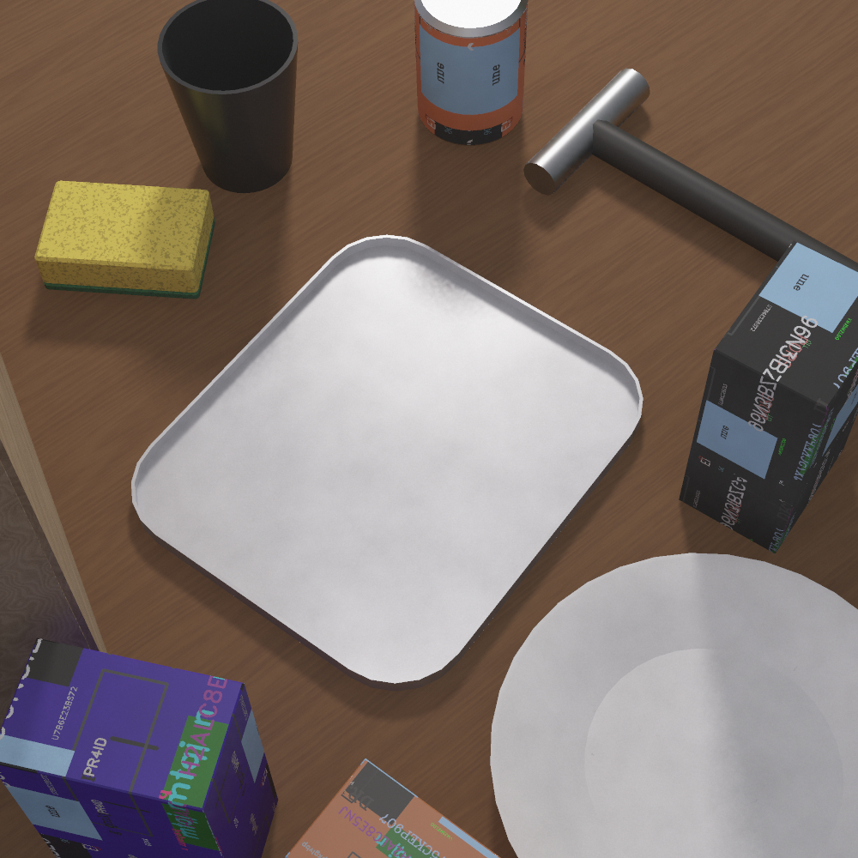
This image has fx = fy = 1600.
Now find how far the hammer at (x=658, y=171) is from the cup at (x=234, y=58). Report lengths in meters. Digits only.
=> 0.294
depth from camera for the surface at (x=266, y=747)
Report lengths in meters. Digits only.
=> 0.882
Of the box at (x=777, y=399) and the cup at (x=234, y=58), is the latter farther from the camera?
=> Yes.
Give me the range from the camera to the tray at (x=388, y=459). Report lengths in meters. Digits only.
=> 0.975
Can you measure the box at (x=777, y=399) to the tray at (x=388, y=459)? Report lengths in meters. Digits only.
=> 0.256
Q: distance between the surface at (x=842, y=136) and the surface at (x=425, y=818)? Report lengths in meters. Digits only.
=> 0.586
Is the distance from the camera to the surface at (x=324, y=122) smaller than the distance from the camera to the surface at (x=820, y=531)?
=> No.
